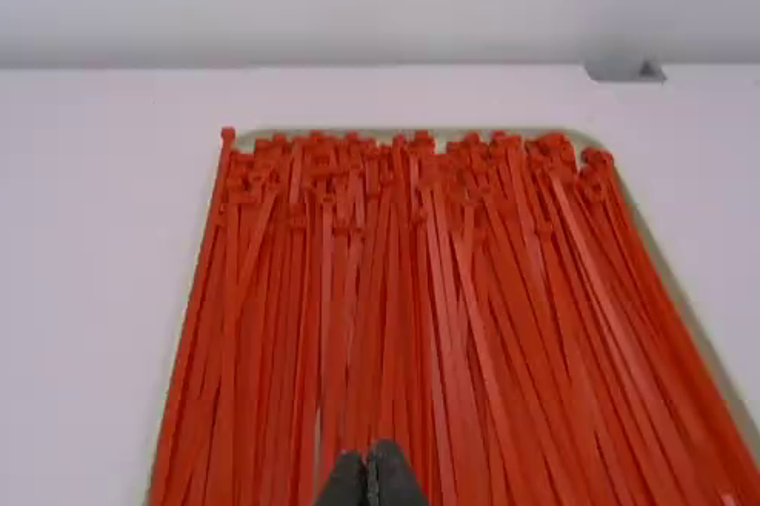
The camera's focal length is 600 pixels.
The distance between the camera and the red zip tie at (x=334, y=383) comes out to 11 inches.
